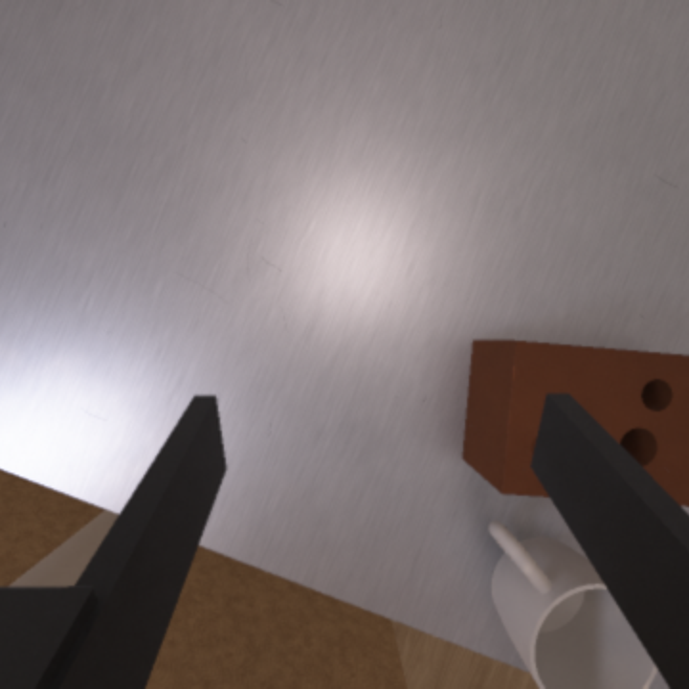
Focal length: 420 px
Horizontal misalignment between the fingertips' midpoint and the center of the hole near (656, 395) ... 17.2 centimeters
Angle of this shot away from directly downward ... 3 deg
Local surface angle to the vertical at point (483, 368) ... 0 deg
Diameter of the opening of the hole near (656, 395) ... 1.8 centimeters
